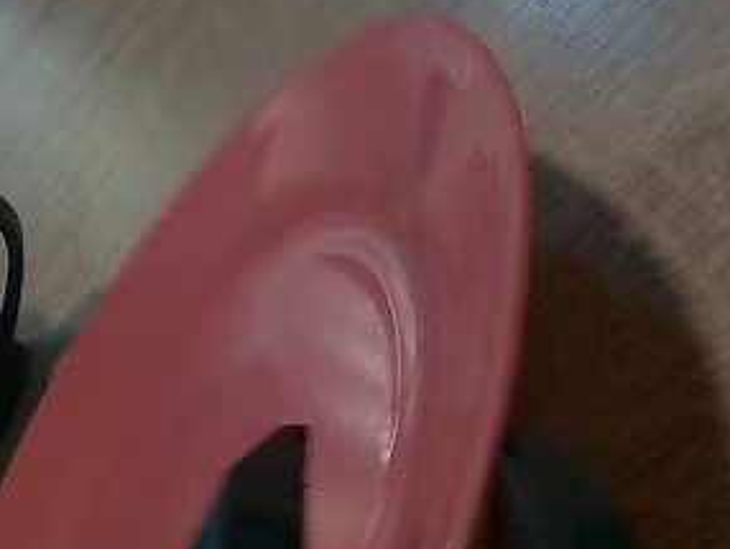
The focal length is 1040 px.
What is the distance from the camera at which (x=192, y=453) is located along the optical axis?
8.57 inches

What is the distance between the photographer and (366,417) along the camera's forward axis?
0.575ft

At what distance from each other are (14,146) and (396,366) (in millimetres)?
320

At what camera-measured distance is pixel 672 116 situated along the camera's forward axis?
171mm

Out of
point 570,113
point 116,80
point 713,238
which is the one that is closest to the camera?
point 713,238

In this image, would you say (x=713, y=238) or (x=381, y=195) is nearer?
(x=713, y=238)

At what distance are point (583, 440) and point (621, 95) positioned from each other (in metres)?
0.06

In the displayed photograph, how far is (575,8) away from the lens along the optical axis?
0.20m

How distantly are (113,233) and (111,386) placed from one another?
0.08m

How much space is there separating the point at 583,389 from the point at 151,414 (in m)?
0.11

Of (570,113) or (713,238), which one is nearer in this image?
(713,238)

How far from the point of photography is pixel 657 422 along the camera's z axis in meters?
0.14

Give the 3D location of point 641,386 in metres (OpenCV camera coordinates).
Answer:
(0.038, 0.016, 0.148)

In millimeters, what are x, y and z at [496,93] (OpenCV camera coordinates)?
(18, -25, 150)

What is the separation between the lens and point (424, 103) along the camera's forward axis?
177 millimetres

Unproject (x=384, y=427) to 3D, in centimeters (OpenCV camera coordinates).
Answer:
(0.3, 2.5, 16.9)

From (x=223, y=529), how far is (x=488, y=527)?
1.16 inches

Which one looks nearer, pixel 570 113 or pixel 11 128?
pixel 570 113

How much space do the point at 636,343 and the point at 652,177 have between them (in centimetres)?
2.9

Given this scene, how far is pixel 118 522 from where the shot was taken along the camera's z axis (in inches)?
8.89

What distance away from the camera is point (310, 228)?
0.21 meters

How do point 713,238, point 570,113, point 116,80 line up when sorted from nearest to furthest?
point 713,238
point 570,113
point 116,80

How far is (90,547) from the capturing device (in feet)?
0.75
